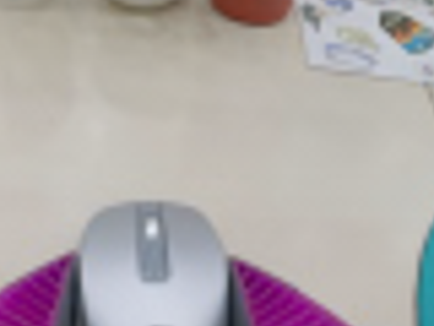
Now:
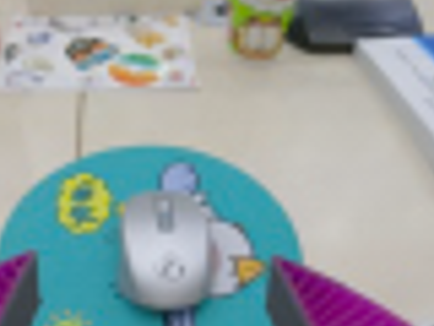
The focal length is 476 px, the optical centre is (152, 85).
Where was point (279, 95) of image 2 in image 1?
out of view
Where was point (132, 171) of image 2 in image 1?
out of view
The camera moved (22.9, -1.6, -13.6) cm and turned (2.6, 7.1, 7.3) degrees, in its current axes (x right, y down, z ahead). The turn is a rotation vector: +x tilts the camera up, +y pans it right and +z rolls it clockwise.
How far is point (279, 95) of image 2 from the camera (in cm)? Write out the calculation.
Match in image 1: out of view, so can't triangulate
Estimated depth ≈ 46.9 cm
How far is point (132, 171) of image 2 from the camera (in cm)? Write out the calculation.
Match in image 1: out of view, so can't triangulate
Estimated depth ≈ 38.4 cm
